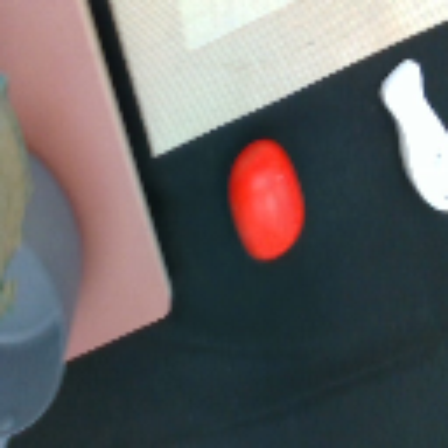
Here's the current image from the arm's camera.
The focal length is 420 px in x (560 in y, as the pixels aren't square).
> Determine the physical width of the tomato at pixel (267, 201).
52 mm
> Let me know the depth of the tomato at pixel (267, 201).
318 mm
